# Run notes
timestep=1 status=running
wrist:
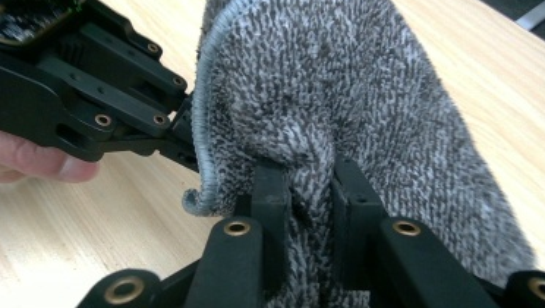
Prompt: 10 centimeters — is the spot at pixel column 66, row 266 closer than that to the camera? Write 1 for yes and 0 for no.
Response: 0

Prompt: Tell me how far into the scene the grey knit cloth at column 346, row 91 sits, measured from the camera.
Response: 9.1 centimeters

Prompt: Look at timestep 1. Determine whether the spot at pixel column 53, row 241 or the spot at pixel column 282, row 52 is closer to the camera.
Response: the spot at pixel column 282, row 52

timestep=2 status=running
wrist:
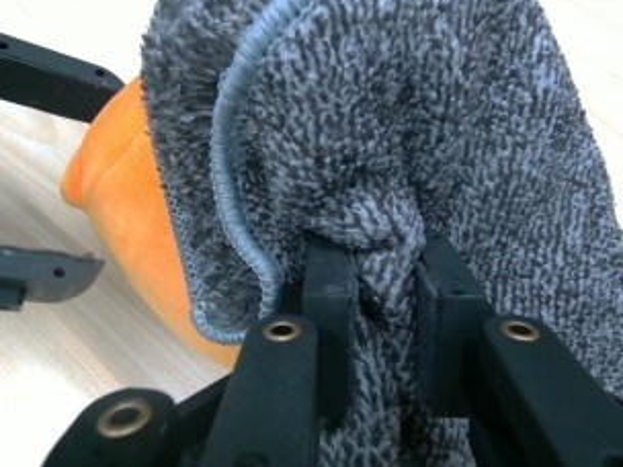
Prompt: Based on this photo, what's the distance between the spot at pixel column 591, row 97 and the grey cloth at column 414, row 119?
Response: 21.1 centimeters

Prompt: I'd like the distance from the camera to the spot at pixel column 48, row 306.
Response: 19.8 centimeters

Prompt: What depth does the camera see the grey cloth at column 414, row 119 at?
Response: 9.5 centimeters

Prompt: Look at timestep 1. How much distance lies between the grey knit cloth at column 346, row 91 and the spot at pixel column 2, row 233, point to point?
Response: 22.4 centimeters

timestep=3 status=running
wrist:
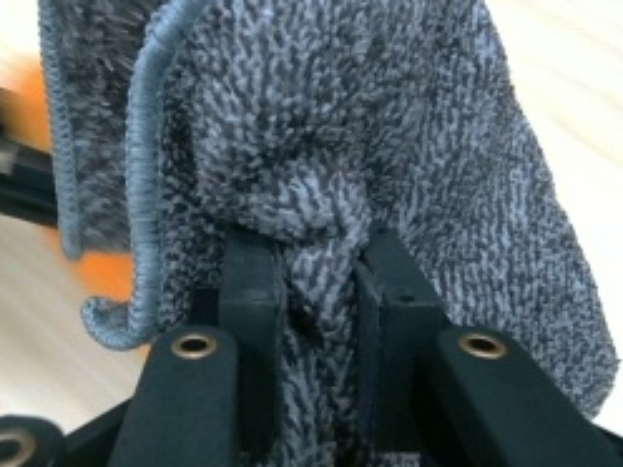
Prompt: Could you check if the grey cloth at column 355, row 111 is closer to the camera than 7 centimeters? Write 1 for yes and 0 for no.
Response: 0

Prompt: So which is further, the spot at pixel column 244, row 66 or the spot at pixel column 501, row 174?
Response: the spot at pixel column 501, row 174

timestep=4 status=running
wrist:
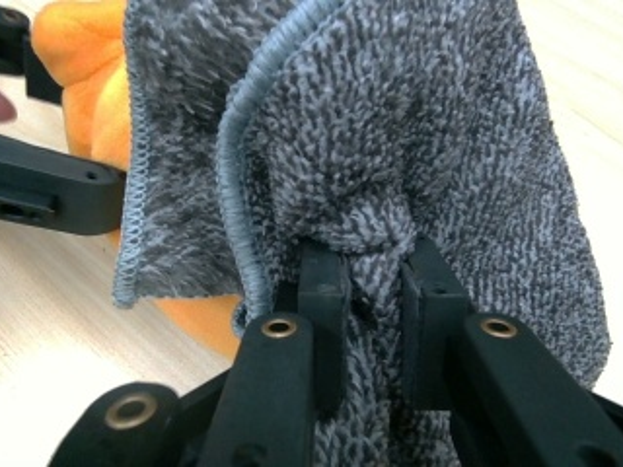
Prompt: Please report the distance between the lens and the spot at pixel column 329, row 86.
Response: 7.5 centimeters

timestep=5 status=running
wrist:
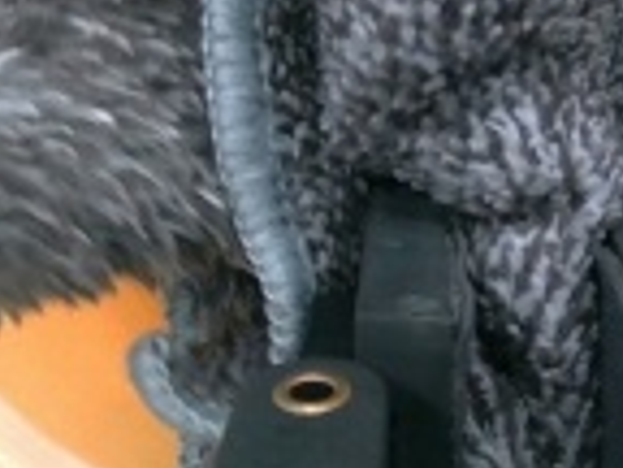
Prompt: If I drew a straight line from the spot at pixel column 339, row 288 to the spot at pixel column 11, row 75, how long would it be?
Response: 3.6 centimeters

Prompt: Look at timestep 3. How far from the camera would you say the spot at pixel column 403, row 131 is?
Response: 9.5 centimeters

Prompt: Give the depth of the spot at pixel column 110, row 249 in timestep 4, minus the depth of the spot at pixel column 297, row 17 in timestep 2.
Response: 13.5 centimeters

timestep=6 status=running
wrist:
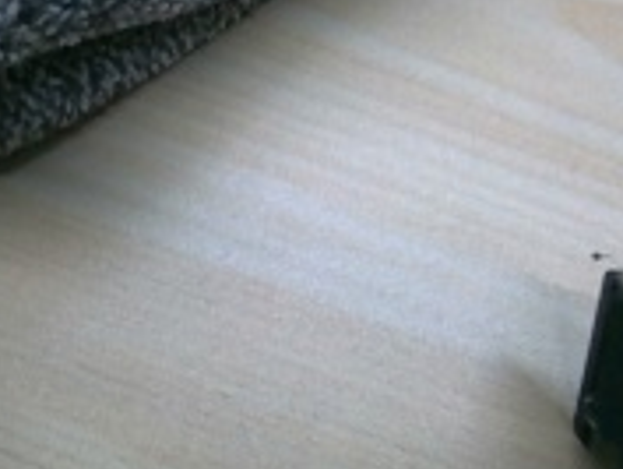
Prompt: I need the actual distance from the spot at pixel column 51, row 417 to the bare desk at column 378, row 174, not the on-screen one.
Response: 5.8 centimeters

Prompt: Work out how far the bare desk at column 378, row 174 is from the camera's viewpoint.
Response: 11.7 centimeters

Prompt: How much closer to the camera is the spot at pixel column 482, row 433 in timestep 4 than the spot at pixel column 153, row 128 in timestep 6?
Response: 5.1 centimeters

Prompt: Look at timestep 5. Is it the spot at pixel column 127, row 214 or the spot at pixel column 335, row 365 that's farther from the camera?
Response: the spot at pixel column 127, row 214

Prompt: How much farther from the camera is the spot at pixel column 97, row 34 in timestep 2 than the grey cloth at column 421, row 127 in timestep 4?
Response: 18.4 centimeters

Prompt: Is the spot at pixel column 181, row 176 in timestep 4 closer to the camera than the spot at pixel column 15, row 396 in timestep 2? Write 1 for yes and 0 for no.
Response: 1

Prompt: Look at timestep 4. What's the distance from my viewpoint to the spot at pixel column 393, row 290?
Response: 8.4 centimeters

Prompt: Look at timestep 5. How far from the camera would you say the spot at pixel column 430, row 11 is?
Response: 8.0 centimeters

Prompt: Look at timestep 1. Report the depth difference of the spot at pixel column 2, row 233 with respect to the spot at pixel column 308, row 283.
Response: 11.6 centimeters

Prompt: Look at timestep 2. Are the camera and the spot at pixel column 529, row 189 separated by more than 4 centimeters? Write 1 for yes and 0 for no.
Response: 1

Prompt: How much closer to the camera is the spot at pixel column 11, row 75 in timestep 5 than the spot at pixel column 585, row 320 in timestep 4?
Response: 2.2 centimeters

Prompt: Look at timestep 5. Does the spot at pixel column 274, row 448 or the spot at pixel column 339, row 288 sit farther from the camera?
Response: the spot at pixel column 339, row 288

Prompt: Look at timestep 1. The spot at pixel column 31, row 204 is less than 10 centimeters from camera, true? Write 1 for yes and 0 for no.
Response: 0

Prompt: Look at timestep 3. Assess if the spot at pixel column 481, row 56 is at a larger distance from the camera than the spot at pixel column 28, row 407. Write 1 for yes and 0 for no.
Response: 0

